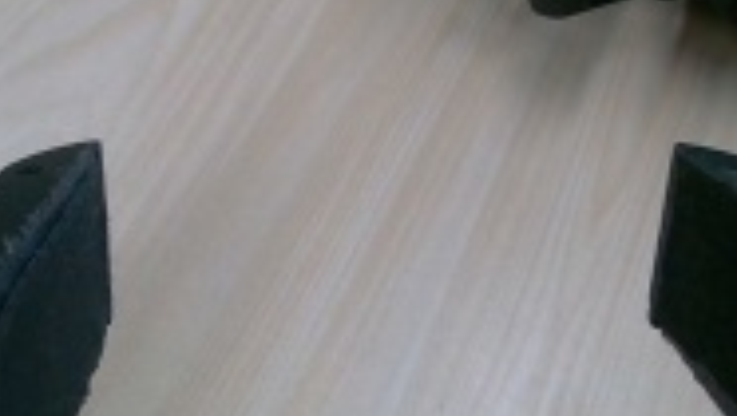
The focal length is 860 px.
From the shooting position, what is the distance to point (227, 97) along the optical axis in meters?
0.28

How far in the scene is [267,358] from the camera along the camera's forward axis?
0.808 ft

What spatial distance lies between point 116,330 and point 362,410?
0.07 meters

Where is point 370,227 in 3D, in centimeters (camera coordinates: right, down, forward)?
(0.0, 0.6, 28.0)

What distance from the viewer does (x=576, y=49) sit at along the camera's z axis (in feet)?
1.17

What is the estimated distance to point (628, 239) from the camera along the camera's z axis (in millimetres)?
316

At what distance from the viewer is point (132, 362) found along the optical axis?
0.760 ft

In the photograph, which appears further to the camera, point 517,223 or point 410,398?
point 517,223

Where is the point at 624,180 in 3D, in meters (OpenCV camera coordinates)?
(0.095, -0.011, 0.330)

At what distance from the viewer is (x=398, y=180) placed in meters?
0.29

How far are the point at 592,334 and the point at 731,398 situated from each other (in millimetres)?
205

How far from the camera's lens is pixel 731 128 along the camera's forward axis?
0.37 m

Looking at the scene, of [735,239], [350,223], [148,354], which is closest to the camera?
[735,239]

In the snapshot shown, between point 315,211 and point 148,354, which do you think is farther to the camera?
point 315,211

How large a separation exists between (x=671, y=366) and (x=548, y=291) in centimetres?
4.7

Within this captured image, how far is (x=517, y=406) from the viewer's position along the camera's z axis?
26.8 centimetres

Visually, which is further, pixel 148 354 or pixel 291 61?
pixel 291 61

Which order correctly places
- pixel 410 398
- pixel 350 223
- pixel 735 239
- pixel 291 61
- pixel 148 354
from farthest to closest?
1. pixel 291 61
2. pixel 350 223
3. pixel 410 398
4. pixel 148 354
5. pixel 735 239

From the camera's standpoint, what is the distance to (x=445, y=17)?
33.9 centimetres

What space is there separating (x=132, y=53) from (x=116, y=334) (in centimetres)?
9.8

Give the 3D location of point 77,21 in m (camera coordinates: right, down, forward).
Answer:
(-0.097, -0.062, 0.276)

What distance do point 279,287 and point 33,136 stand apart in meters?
0.09

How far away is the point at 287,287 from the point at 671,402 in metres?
0.13
